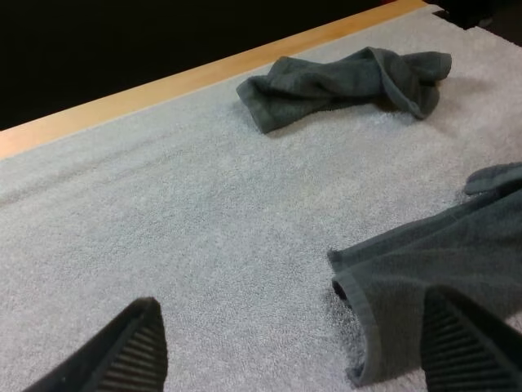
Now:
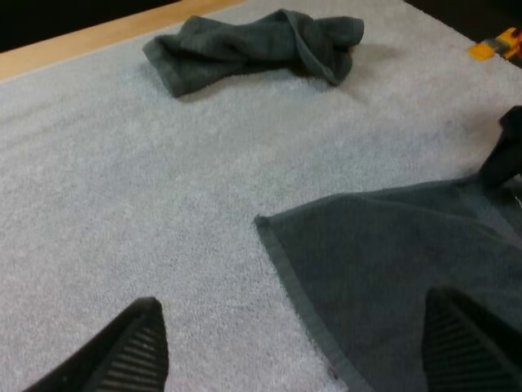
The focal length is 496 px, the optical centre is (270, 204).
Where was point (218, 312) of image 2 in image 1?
[303, 341]
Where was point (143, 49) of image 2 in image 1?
[237, 89]
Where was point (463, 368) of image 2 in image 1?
on the gripper
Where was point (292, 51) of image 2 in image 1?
[378, 86]
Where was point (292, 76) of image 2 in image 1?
[377, 111]
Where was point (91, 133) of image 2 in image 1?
[188, 167]
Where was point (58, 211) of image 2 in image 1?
[158, 238]
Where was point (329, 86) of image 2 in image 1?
[414, 120]
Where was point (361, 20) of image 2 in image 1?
[449, 55]
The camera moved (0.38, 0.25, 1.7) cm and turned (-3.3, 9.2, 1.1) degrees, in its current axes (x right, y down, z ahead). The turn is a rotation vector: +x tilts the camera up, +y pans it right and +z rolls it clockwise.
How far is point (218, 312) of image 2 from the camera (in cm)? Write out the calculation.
Same point in image 1: (303, 341)
Lens distortion: small
Without the rotation = (303, 341) rotated by (3.3, -9.2, -1.1) degrees = (226, 311)
Shift in x = 226 - 218 = 8 px, too small to triangulate
Estimated depth ≈ 39.5 cm
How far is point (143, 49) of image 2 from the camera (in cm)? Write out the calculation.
Same point in image 1: (237, 89)
Lens distortion: small
Without the rotation = (237, 89) rotated by (3.3, -9.2, -1.1) degrees = (152, 57)
Shift in x = 152 - 143 = 9 px, too small to triangulate
Estimated depth ≈ 55.6 cm
